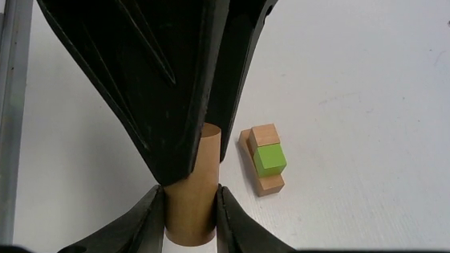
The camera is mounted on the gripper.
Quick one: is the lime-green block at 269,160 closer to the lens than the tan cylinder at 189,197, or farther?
farther
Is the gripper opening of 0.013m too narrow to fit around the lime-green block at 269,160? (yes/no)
yes
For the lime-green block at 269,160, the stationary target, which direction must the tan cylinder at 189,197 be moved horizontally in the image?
right
